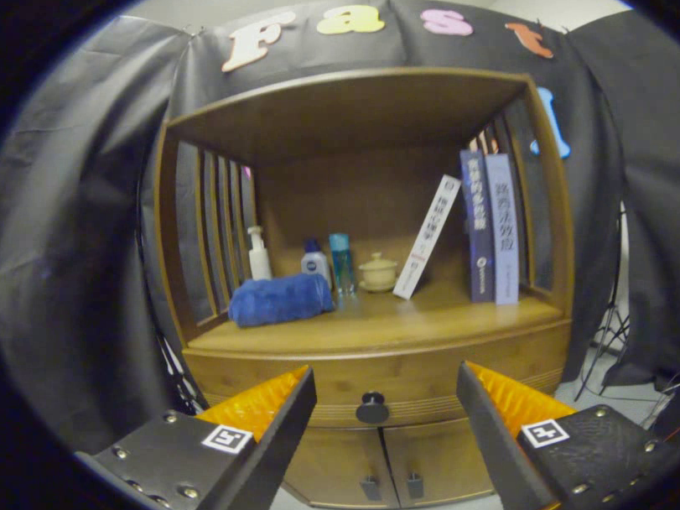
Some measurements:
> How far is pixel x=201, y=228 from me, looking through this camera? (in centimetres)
43.1 cm
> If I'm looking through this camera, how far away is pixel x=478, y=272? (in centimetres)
38.2 cm
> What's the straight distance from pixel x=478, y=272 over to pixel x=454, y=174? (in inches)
13.5 in
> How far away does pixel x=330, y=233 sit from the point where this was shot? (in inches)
25.7 in
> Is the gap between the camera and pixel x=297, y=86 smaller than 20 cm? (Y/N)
N
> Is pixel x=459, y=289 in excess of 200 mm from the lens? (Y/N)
Y
